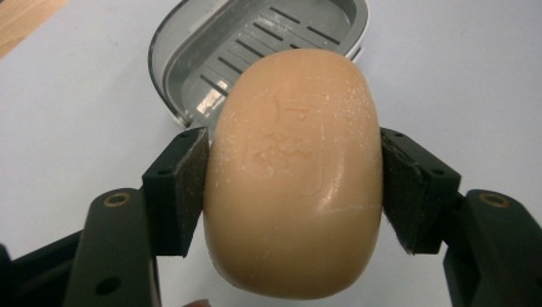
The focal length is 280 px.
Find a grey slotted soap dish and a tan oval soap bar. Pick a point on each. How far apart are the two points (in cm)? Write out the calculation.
Grey slotted soap dish: at (217, 35), depth: about 16.2 cm
Tan oval soap bar: at (292, 205), depth: about 7.7 cm
Gap across the image: about 9.1 cm
Depth gap = 16.2 - 7.7 = 8.5 cm
Distance = sqrt(gap across the image^2 + depth gap^2) = sqrt(9.1^2 + 8.5^2) = 12.5 cm
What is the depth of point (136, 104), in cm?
19.7
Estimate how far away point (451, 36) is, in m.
0.21
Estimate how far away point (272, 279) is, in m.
0.08
